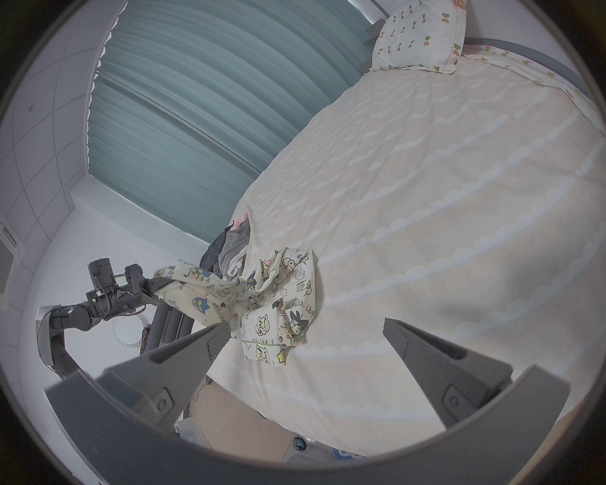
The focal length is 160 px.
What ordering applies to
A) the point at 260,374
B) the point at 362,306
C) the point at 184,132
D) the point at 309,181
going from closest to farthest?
1. the point at 362,306
2. the point at 260,374
3. the point at 309,181
4. the point at 184,132

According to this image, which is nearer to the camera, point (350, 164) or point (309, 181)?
point (350, 164)

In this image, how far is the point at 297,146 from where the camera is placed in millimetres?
891

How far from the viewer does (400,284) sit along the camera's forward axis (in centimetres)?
18.0

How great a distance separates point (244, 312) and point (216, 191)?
74.58 inches

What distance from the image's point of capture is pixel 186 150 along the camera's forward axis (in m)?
1.358

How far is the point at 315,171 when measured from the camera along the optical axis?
0.505 metres

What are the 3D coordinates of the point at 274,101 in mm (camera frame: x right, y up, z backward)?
(-237, 1193, -1101)

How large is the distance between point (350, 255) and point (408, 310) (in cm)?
12.3

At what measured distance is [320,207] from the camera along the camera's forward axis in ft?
1.276

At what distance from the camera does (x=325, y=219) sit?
0.350 meters

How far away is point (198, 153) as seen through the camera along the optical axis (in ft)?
4.610

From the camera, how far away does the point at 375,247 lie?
229 millimetres

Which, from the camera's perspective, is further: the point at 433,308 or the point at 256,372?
the point at 256,372

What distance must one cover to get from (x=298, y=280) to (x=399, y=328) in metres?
0.241

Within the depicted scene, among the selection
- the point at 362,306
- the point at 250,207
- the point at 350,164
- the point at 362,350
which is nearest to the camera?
the point at 362,350

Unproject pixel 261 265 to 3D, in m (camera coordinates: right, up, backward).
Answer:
(-0.091, -0.049, -0.357)

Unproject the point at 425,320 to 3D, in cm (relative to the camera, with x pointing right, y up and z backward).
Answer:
(13.1, -8.3, -13.8)

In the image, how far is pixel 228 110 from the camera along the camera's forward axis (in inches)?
44.18

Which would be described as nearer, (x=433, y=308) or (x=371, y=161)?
(x=433, y=308)

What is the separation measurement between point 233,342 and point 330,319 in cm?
35.0

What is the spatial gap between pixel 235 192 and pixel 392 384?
206.3cm

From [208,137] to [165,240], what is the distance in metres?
1.688
